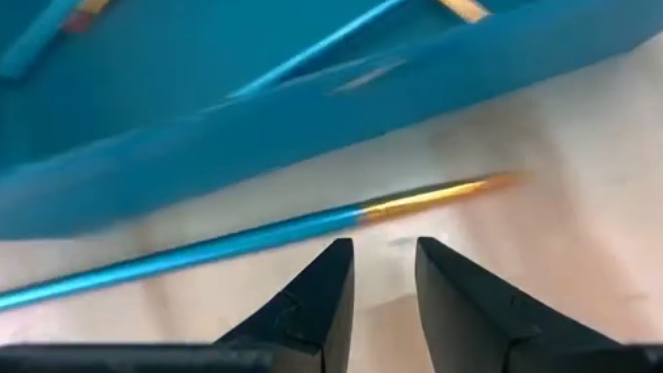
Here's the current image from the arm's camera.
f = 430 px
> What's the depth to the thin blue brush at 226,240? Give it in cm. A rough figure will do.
14cm
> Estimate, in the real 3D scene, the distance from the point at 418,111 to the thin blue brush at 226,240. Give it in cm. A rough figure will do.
8cm
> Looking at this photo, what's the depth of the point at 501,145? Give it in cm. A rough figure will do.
15cm
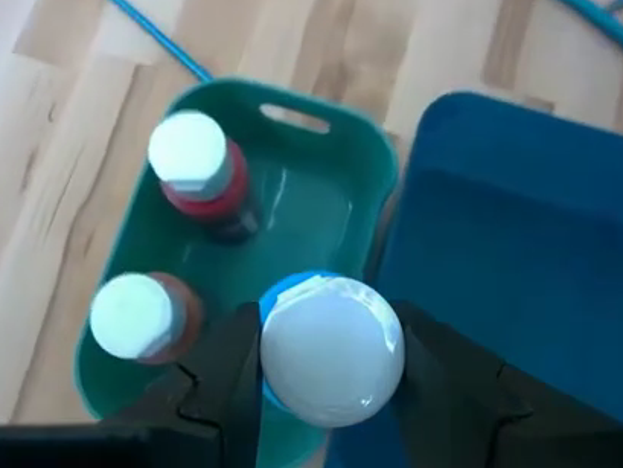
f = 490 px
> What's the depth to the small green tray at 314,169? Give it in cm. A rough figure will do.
26cm
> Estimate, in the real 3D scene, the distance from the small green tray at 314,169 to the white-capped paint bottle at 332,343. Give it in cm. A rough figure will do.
18cm
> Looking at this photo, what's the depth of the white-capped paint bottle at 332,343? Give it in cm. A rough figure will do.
9cm
